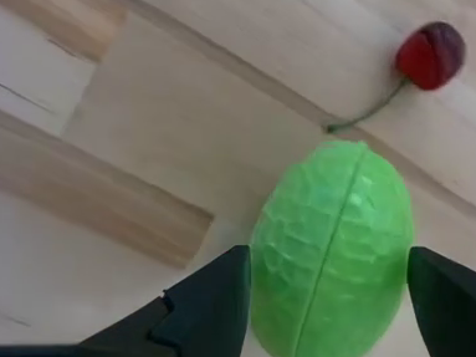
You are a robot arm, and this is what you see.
- From this vantage point, how far off is the green fruit?
[1] 4.1 in
[2] 2.4 in
- [1]
